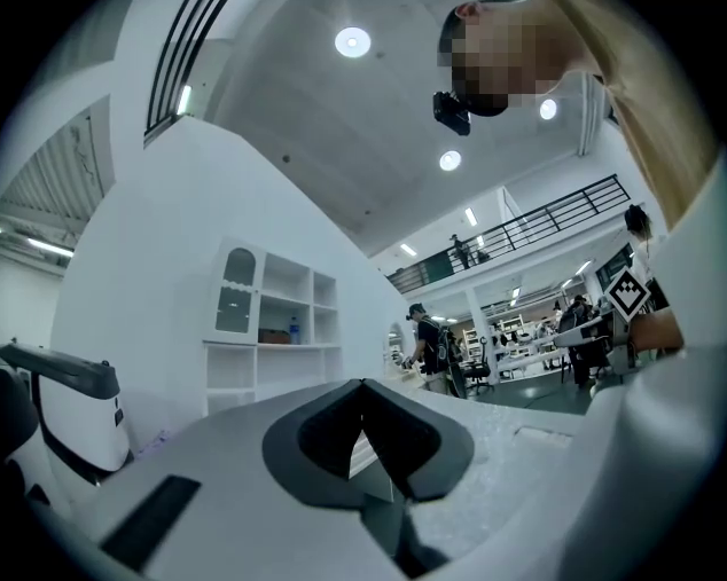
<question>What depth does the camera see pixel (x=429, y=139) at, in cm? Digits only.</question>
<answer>380.4</answer>
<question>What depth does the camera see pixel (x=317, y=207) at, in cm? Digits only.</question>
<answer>221.2</answer>
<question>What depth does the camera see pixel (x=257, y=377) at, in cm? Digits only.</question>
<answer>104.3</answer>
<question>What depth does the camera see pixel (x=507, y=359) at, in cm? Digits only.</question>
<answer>363.2</answer>
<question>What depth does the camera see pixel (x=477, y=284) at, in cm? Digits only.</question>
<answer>389.8</answer>
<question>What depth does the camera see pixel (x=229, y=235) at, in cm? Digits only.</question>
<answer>120.8</answer>
